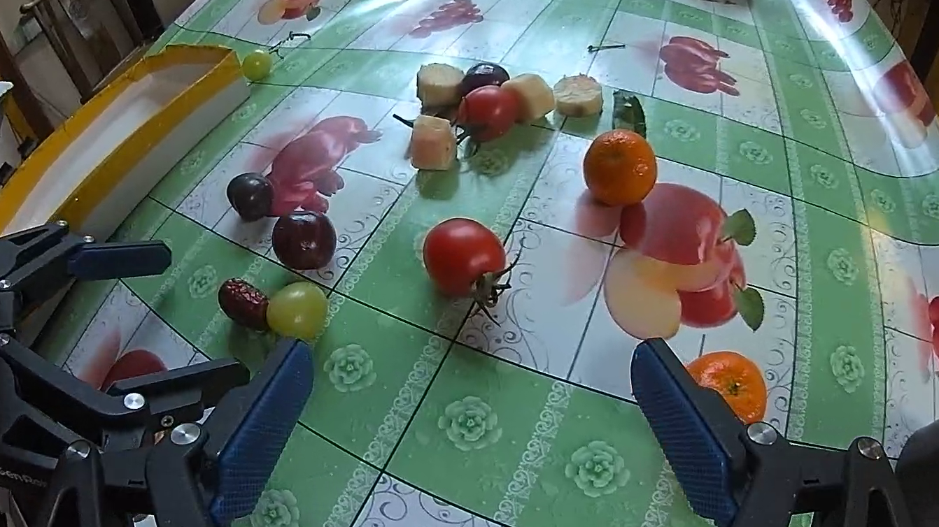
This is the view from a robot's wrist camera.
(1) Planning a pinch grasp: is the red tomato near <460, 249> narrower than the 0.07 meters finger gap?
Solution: yes
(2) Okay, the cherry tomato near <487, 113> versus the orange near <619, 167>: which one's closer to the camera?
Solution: the orange
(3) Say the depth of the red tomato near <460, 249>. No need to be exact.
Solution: 0.16 meters
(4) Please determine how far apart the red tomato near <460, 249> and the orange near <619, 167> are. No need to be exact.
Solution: 0.08 meters
